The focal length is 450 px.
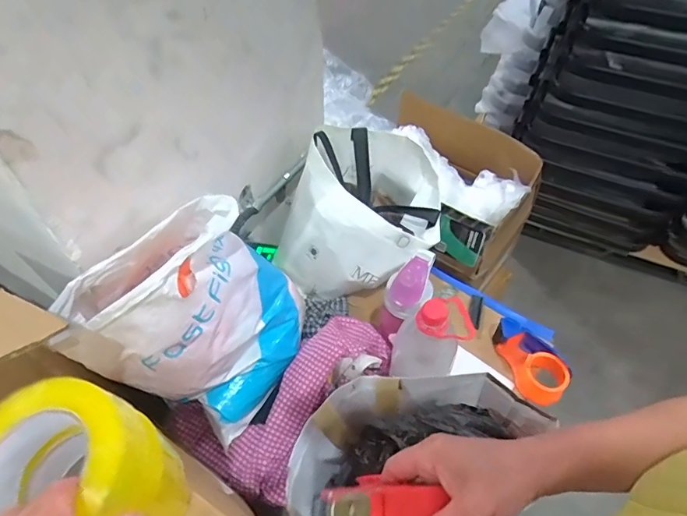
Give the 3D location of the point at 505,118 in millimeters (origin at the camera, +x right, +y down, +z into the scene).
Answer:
(628, -544, 1752)

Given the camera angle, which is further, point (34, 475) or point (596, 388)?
point (596, 388)

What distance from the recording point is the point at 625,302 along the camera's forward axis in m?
1.66

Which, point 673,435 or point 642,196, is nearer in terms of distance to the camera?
point 673,435

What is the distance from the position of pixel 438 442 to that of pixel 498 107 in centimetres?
165.2

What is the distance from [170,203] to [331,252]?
279 mm

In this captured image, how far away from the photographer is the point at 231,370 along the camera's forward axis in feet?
2.17

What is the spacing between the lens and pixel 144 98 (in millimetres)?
563

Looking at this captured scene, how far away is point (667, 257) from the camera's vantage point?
65.55 inches

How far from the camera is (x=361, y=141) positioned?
0.89 meters

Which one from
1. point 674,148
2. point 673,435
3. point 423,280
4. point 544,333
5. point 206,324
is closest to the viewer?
point 673,435

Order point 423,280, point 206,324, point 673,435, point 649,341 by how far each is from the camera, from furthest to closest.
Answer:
point 649,341 > point 423,280 > point 206,324 > point 673,435

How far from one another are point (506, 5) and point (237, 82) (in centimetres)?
126.0

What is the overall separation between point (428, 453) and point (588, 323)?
1525mm

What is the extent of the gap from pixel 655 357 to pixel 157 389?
1.66 metres

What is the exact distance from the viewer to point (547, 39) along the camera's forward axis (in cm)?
140.3

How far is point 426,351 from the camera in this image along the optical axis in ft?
2.19

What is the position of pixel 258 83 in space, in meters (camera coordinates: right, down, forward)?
(-0.142, -0.290, 0.752)

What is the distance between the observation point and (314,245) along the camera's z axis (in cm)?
82.2

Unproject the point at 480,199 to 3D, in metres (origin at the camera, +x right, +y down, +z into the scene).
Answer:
(0.288, -0.123, 0.943)

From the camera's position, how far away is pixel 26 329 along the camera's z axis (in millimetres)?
389

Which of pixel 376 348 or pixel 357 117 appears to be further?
pixel 357 117

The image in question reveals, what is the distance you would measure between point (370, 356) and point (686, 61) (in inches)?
46.08
